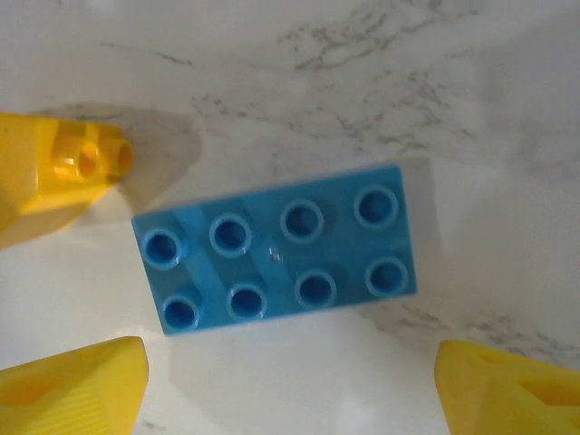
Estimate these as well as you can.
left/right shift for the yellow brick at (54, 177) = Left: 4.8 centimetres
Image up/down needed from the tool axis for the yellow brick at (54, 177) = Up
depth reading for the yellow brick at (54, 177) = 7.2 centimetres
